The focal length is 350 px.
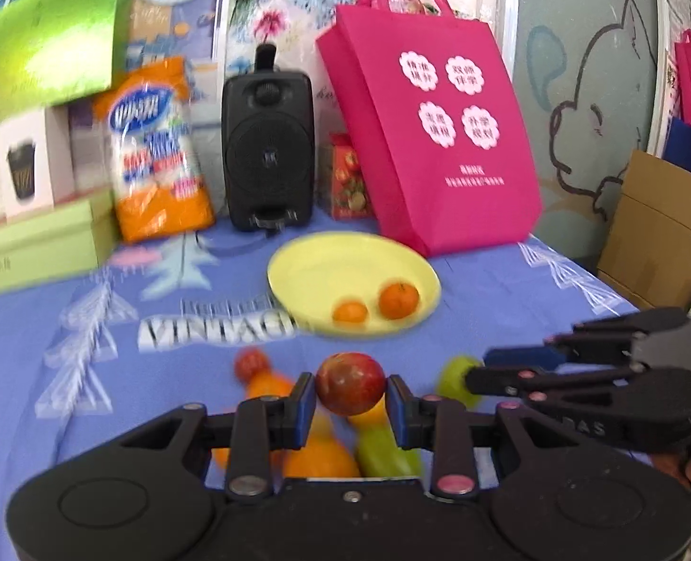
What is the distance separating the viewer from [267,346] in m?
0.31

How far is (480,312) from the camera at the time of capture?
36.6cm

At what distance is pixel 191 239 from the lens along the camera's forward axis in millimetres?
471

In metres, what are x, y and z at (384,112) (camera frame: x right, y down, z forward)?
(0.051, -0.221, 0.426)

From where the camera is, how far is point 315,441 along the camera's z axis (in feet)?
0.61

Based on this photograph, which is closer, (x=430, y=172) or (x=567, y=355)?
(x=567, y=355)

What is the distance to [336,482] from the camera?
58 millimetres

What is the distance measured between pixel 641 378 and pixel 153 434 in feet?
0.65

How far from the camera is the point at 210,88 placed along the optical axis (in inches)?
18.96

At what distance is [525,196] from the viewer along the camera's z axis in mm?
531

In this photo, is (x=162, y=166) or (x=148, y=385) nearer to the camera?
(x=148, y=385)

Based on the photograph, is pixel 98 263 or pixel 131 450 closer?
pixel 131 450

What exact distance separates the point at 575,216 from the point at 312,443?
1.09 metres

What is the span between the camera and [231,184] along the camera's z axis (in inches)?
18.09

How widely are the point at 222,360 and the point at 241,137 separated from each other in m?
0.30

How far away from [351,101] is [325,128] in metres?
0.13

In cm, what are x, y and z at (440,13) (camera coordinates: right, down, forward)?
(17.6, -51.1, 51.3)

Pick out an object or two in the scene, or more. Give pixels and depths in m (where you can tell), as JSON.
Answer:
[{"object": "green apple", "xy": [454, 377]}, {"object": "red apple", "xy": [350, 383], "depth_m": 0.138}, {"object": "cardboard box", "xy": [660, 230]}]
